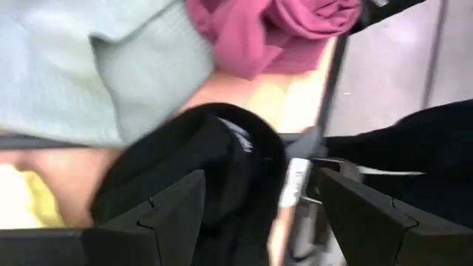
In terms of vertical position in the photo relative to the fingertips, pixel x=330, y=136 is further up.
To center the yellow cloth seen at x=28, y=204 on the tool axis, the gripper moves 13.1 cm to the left and 2.9 cm down.
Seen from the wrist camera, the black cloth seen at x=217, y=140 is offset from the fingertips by 2.4 cm to the left.
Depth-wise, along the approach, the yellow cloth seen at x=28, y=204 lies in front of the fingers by 1.8 cm.
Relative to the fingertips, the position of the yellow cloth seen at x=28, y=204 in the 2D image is lower.
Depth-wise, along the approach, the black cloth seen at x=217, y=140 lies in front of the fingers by 5.2 cm.
